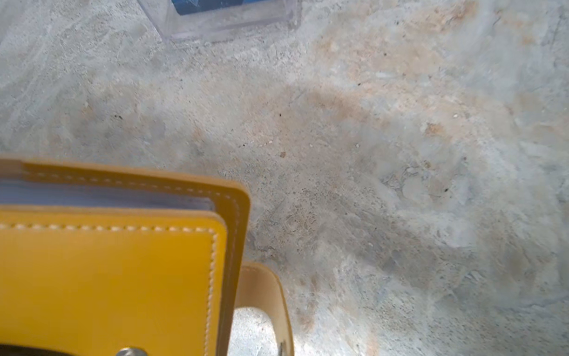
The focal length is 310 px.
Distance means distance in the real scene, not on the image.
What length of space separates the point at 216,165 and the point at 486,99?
16.5 centimetres

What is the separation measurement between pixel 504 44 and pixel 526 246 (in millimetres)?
98

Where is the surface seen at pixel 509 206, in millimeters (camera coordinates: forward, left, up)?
(156, -113, -14)

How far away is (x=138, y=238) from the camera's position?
0.073 m

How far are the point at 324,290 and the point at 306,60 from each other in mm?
136

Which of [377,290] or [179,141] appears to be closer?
[377,290]

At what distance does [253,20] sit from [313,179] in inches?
4.54

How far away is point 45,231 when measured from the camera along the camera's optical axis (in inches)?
2.75

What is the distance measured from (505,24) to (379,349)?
0.575 feet

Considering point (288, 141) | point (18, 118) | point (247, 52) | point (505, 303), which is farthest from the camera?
point (18, 118)

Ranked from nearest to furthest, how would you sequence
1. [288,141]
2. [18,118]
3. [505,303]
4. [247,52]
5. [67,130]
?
[505,303], [288,141], [247,52], [67,130], [18,118]

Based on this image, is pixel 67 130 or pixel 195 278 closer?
pixel 195 278

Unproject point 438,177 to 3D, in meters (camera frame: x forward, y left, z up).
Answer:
(0.170, -0.083, -0.001)

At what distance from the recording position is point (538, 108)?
16.0 cm

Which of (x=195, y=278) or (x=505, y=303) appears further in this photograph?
(x=505, y=303)

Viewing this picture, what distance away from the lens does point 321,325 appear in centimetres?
17.7

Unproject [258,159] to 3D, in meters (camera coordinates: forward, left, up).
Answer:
(0.209, 0.018, 0.010)

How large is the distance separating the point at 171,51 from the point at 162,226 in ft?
0.695

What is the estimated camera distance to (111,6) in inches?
11.09

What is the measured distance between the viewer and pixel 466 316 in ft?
0.505

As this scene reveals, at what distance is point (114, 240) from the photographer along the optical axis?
0.073 m

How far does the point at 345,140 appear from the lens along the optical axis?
0.625 ft

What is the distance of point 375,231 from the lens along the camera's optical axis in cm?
17.6
